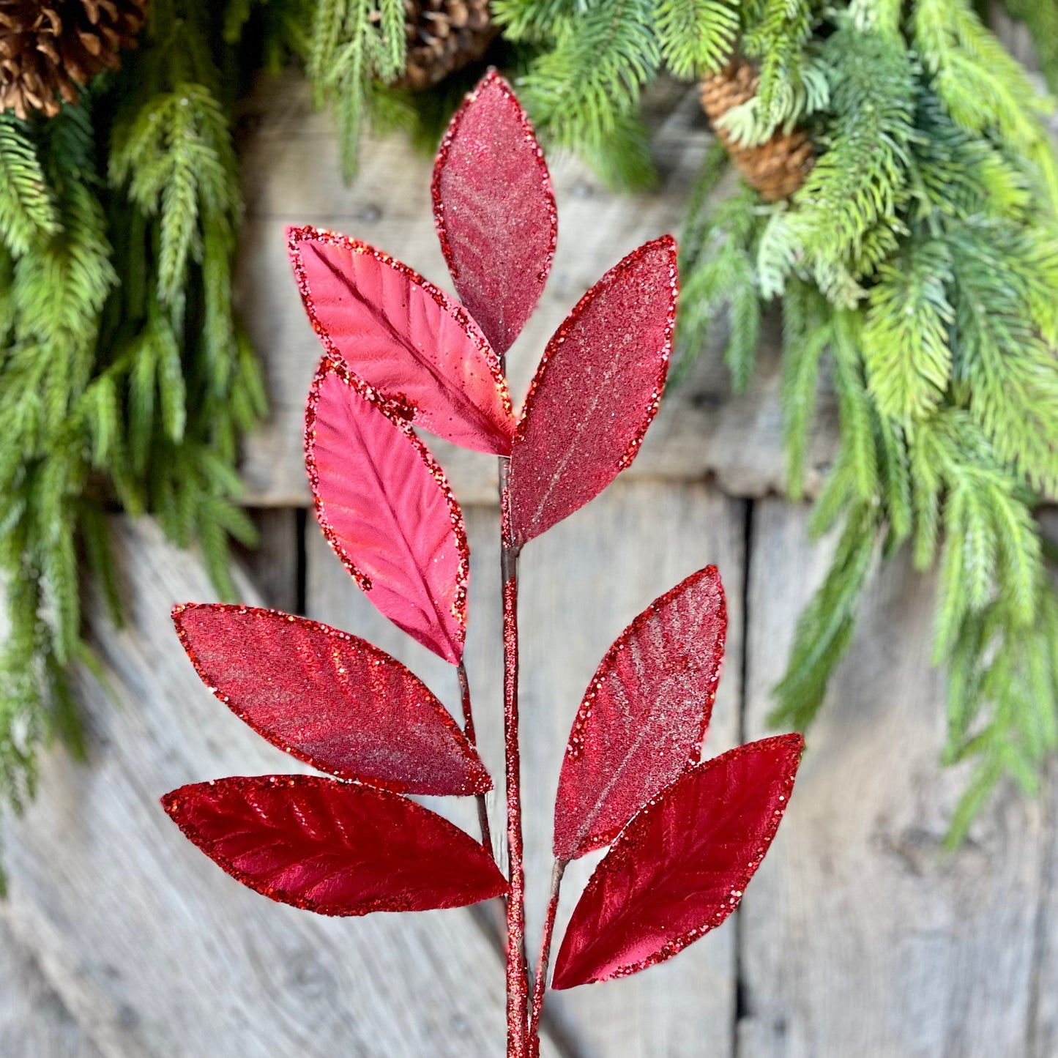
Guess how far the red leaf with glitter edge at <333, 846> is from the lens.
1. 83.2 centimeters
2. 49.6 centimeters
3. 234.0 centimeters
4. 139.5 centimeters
2. 49.6 centimeters
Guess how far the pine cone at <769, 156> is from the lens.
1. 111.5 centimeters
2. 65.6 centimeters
2. 65.6 centimeters
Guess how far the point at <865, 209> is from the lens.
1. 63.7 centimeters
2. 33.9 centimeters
1. 63.7 centimeters
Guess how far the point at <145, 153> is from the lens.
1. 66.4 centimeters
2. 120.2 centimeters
1. 66.4 centimeters
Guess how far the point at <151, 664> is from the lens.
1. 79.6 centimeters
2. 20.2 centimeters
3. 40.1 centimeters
1. 79.6 centimeters
